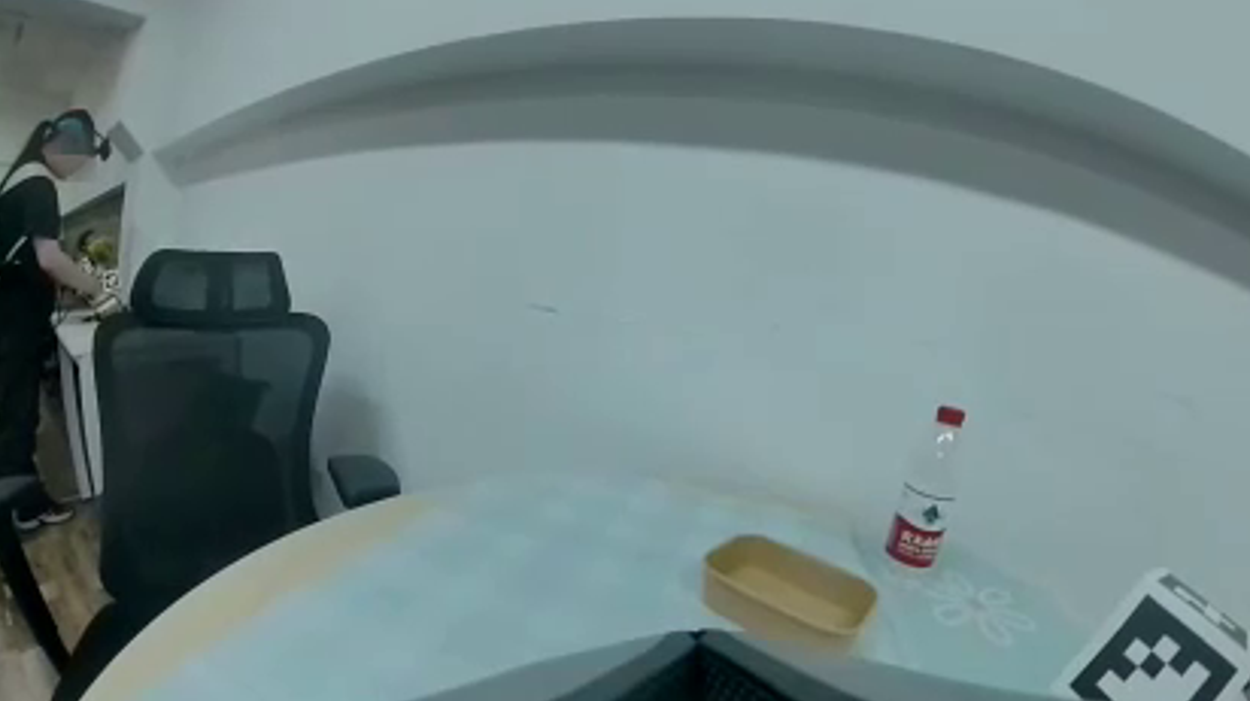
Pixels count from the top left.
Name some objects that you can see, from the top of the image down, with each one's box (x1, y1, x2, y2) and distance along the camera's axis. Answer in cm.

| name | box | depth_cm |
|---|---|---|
| plastic bottle | [886, 407, 965, 567] | 49.1 |
| yellow rectangular container | [704, 534, 877, 646] | 49.3 |

